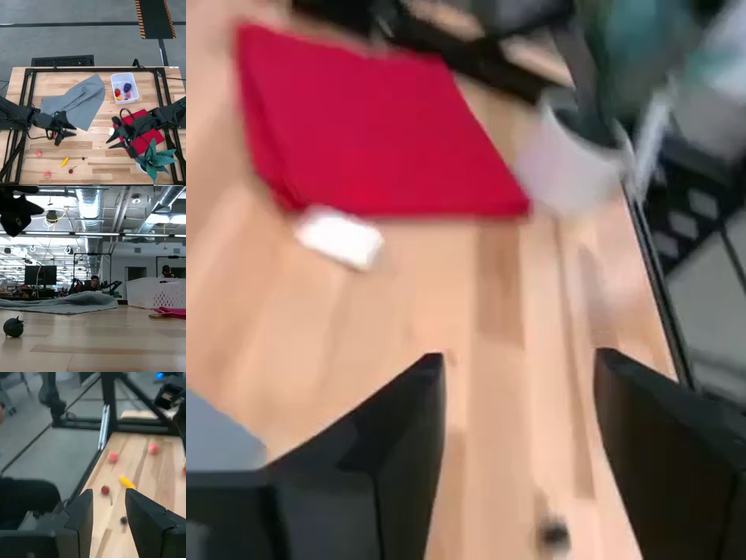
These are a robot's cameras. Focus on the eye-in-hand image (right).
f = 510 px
> Along the viewing direction, how far away is the small white cube at (338, 238) (centimetres)?
about 34.9 cm
> Longest side of the small white cube at (338, 238) — how long (centimetres)?
about 5.8 cm
